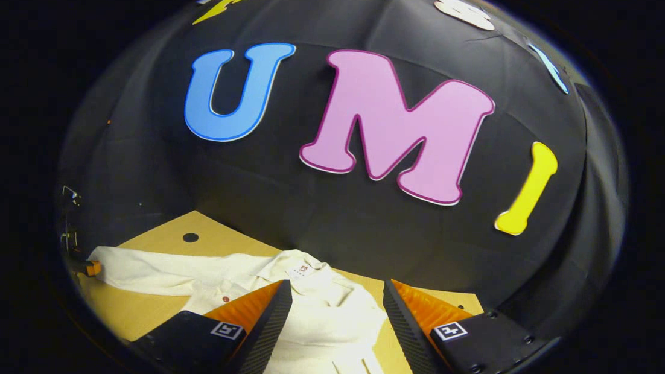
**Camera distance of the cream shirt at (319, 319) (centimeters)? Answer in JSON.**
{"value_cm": 31.4}

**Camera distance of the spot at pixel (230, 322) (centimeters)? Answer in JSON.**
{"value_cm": 6.6}

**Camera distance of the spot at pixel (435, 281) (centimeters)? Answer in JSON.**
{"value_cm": 46.0}

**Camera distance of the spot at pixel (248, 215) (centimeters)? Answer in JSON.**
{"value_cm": 52.2}

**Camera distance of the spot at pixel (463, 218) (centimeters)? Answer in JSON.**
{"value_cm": 37.1}

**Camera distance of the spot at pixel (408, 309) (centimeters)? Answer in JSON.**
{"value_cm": 8.4}

